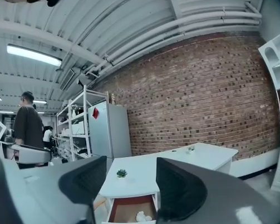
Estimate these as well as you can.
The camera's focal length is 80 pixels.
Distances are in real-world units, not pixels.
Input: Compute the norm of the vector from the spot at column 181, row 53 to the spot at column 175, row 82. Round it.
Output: 0.5 m.
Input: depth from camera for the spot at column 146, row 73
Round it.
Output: 1.5 m.
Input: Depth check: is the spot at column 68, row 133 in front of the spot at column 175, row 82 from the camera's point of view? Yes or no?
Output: No.
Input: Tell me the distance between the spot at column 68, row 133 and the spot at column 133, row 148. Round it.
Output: 1.8 m.
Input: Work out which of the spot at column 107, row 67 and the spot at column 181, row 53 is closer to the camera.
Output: The spot at column 181, row 53.
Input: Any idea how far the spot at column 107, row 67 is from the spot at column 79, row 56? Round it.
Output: 0.8 m.
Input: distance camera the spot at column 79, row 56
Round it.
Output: 1.5 m.
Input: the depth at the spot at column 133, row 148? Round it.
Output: 1.5 m.
